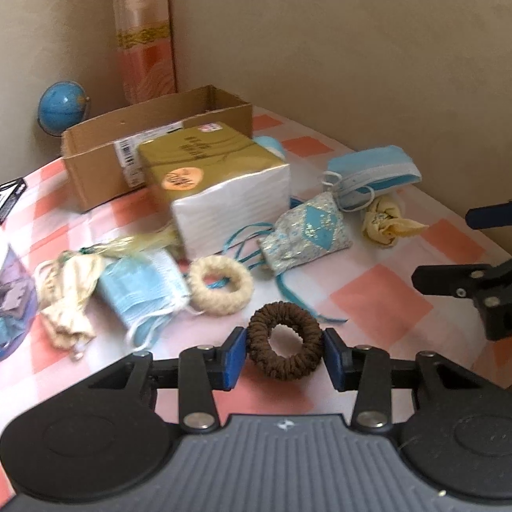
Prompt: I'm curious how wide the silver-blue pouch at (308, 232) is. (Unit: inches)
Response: 1.6 in

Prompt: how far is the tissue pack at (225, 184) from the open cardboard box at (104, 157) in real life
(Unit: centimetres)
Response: 15.9 cm

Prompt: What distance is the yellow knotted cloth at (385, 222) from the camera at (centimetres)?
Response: 22.5 cm

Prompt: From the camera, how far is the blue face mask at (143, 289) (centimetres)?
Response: 16.2 cm

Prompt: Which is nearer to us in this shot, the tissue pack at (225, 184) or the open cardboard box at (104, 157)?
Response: The tissue pack

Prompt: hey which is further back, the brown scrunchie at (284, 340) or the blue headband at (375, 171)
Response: The blue headband

